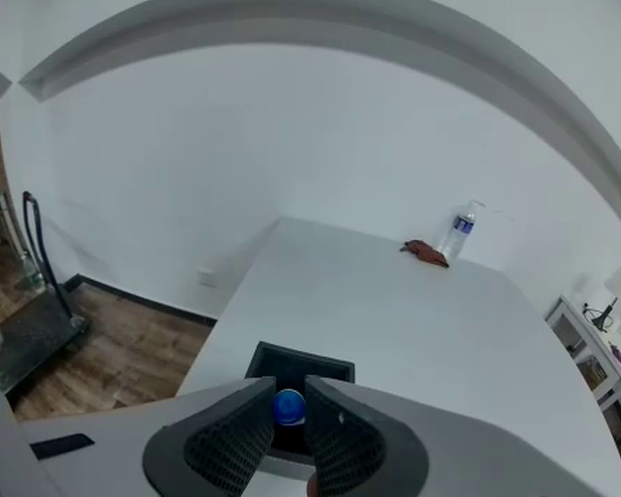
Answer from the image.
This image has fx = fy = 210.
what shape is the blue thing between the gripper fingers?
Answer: it looks round.
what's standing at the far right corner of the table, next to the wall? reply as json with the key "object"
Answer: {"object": "plastic bottle"}
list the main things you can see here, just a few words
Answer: white table, bottle, brown cloth-like item, black box, blue round object, cart, gripper
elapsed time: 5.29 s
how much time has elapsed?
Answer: 5.29 s have elapsed.
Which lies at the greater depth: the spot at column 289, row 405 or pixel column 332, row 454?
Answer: spot at column 289, row 405
